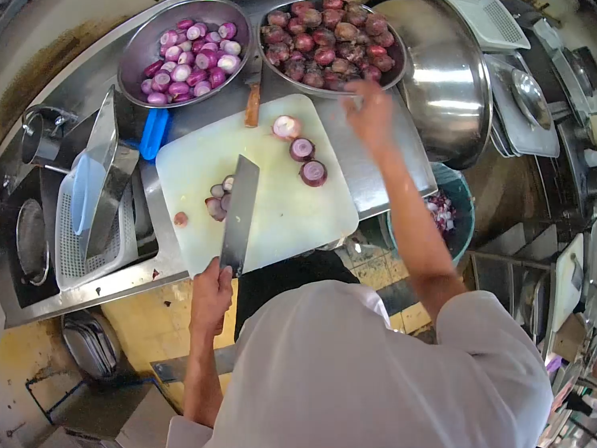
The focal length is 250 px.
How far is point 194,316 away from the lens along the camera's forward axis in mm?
355

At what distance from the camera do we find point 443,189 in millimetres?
1012

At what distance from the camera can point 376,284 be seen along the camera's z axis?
146.5cm

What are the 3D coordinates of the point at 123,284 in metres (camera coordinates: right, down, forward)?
(-0.480, 0.165, 0.535)

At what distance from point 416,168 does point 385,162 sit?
0.265 metres

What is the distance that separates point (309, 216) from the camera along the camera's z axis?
1.673 ft

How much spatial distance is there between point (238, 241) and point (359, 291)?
257 millimetres

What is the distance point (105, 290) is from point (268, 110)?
671 mm

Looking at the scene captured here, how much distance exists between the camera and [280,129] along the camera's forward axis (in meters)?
0.481

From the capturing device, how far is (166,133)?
0.495 metres

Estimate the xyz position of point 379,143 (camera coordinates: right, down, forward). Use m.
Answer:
(0.122, -0.120, 0.340)

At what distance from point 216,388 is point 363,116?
50.7 centimetres

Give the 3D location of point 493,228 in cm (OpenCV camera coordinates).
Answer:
(141.6, 2.7, 136.9)

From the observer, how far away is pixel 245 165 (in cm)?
43.9

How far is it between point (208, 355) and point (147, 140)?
0.479 metres

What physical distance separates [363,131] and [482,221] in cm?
167.9

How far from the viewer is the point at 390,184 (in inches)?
14.00

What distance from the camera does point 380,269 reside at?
1.508m
